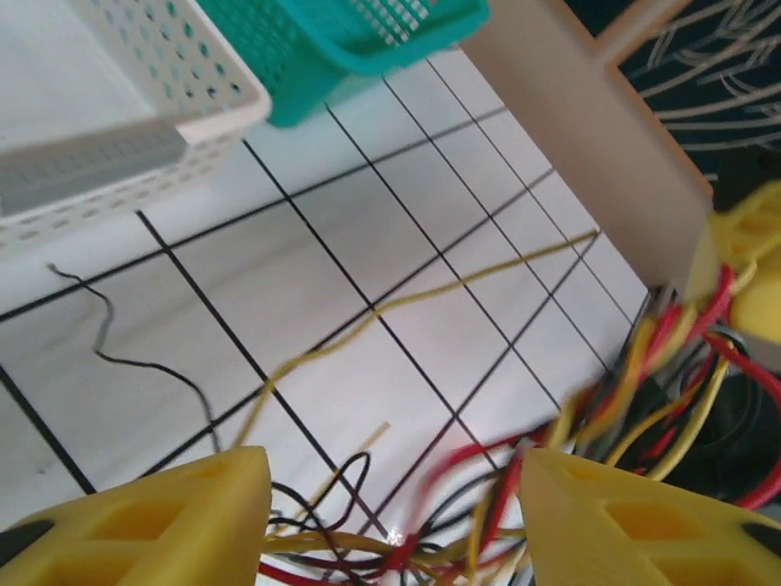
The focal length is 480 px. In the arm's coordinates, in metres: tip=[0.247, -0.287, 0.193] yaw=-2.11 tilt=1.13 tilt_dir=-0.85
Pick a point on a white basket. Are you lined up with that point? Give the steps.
White basket: pixel (126, 97)
Where the gripper would land if lowered straight down: (176, 548)
Error right in the picture ≈ -0.093 m
Error up in the picture ≈ 0.253 m
Picture right, in the arm's axes = (cos(yaw), sin(yaw)) = (cos(-2.11), sin(-2.11)) = (-0.513, -0.858)
Picture up, in the arm's axes = (-sin(yaw), cos(yaw)) = (0.858, -0.513)
Move = error right × picture right + error up × picture up = -0.093 × (-0.513, -0.858) + 0.253 × (0.858, -0.513) = (0.265, -0.050) m
New position = tip + move = (0.247, -0.287) + (0.265, -0.050) = (0.512, -0.337) m
Length of the move = √(0.265² + (-0.050)²) = 0.270 m
Lined up (within 0.02 m)? 0.270 ≥ 0.02, so no
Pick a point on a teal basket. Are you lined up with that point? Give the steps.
Teal basket: pixel (302, 45)
Where the gripper would land if lowered straight down: (176, 548)
Error right in the picture ≈ -0.009 m (measured in the arm's xy plane; from this camera angle, the point appears right of the landing spot)
Error up in the picture ≈ 0.271 m
Picture right, in the arm's axes = (cos(yaw), sin(yaw)) = (cos(-2.11), sin(-2.11)) = (-0.513, -0.858)
Picture up, in the arm's axes = (-sin(yaw), cos(yaw)) = (0.858, -0.513)
Move = error right × picture right + error up × picture up = -0.009 × (-0.513, -0.858) + 0.271 × (0.858, -0.513) = (0.237, -0.131) m
New position = tip + move = (0.247, -0.287) + (0.237, -0.131) = (0.484, -0.418) m
Length of the move = √(0.237² + (-0.131)²) = 0.271 m
Lined up (within 0.02 m)? 0.271 ≥ 0.02, so no
